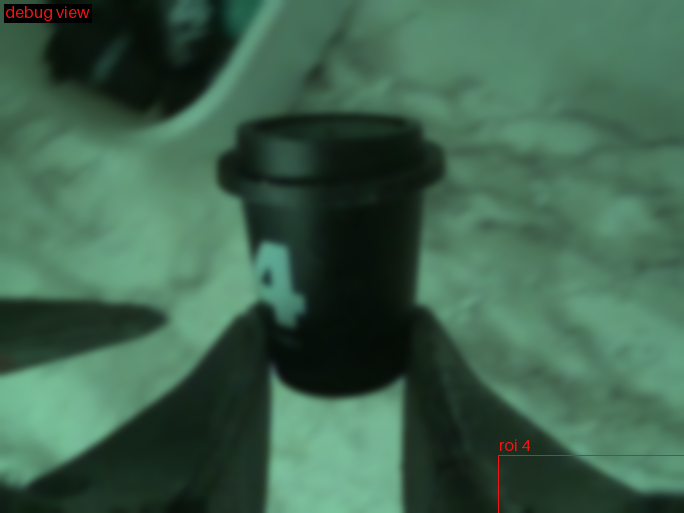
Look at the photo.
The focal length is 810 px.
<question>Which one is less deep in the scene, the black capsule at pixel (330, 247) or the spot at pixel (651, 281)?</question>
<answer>The black capsule at pixel (330, 247)</answer>
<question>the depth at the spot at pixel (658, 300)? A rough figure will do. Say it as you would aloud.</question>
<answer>Eleven inches</answer>
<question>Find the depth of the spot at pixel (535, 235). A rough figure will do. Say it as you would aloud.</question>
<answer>Eleven inches</answer>
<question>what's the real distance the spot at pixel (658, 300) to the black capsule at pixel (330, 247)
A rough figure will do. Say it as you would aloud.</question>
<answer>Seven inches</answer>
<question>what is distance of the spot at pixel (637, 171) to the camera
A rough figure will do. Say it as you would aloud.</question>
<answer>Eleven inches</answer>
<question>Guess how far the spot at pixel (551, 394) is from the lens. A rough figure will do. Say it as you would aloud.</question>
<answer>Eleven inches</answer>
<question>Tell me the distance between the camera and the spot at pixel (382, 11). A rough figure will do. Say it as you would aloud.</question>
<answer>Twelve inches</answer>
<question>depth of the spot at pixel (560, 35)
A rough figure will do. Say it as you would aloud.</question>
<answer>Eleven inches</answer>
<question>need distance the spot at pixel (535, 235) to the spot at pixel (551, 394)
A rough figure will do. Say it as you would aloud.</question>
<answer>Two inches</answer>
